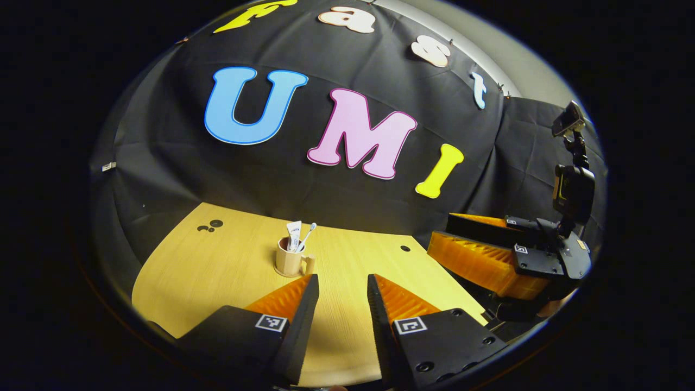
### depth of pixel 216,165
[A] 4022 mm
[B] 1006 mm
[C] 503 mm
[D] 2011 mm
[C] 503 mm

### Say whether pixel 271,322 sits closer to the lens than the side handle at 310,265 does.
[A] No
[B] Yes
[B] Yes

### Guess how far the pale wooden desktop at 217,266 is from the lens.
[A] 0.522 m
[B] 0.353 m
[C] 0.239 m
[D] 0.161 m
[B] 0.353 m

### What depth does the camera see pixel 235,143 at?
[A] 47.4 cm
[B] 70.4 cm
[A] 47.4 cm

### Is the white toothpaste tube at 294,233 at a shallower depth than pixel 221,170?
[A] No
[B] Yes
[B] Yes

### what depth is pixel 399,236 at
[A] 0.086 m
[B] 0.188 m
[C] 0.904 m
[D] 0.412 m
[C] 0.904 m

